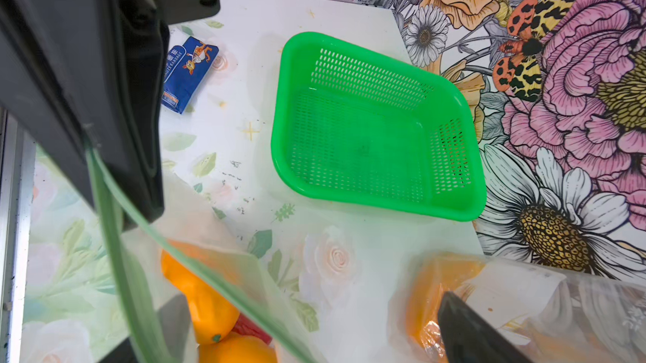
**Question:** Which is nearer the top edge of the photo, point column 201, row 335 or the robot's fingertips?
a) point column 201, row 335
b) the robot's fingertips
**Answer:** b

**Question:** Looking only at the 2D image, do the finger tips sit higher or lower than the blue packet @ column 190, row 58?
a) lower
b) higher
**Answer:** a

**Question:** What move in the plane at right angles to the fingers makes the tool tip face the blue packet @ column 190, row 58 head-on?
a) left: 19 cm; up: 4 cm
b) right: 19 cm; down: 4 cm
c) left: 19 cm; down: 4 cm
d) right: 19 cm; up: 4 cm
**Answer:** a

